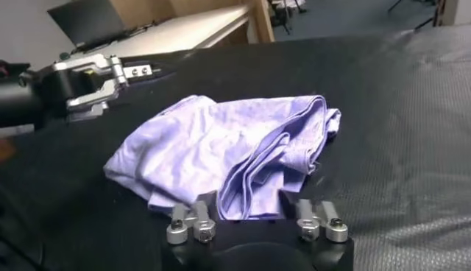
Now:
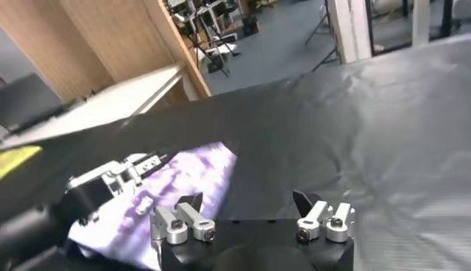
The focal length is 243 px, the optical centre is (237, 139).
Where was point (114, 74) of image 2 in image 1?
[177, 8]
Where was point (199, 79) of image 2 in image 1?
[266, 25]
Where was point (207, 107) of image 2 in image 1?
[282, 50]
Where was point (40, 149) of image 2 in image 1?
hidden
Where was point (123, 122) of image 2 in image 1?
[185, 54]
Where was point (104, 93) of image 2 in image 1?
[165, 25]
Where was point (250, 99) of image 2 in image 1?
[339, 48]
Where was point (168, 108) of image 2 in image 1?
[235, 46]
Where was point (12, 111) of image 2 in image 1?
[80, 28]
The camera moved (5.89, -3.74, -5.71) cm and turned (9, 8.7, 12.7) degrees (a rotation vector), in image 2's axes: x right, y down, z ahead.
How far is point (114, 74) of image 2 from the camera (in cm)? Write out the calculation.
Match in image 1: (177, 8)
Lens distortion: small
With the camera's turn undone = (177, 8) rotated by (-9, -8.7, -12.7) degrees = (118, 67)
Shift in y = 67 - 74 = -7 px, too small to triangulate
Depth by eye ~ 174.1 cm
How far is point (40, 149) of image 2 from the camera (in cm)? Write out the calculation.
Match in image 1: hidden, so can't triangulate
Depth by eye ~ 97.9 cm
